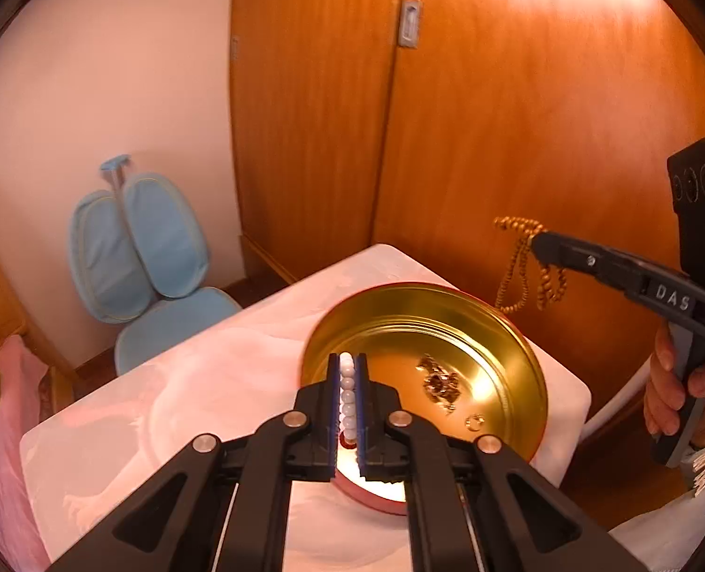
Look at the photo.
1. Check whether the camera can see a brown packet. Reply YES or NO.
NO
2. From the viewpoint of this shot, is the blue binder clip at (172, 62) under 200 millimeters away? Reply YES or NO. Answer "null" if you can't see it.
null
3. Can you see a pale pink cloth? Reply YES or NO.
YES
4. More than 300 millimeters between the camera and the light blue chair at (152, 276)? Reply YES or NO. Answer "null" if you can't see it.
YES
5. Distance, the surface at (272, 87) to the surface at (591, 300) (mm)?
914
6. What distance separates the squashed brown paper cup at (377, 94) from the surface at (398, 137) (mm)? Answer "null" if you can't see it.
null
